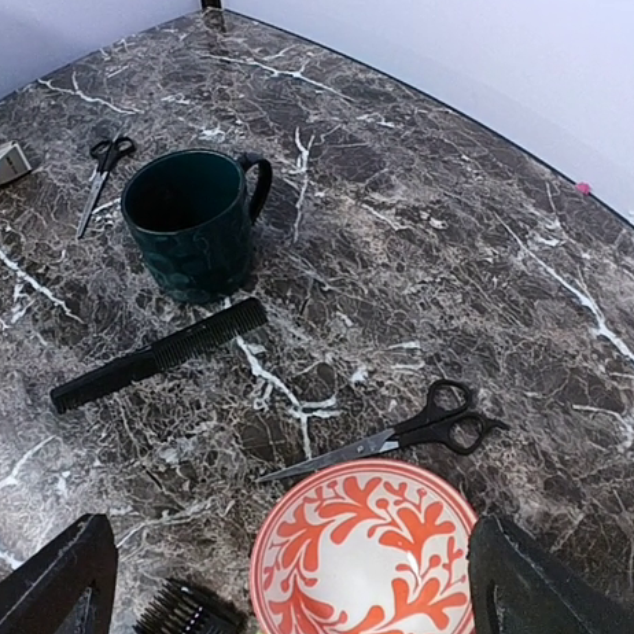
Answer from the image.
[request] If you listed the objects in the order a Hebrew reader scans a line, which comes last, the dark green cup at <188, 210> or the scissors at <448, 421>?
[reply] the dark green cup
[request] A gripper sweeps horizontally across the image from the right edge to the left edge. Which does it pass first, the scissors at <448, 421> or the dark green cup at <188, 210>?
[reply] the scissors
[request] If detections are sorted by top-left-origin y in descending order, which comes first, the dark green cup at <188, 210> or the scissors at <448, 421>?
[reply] the scissors
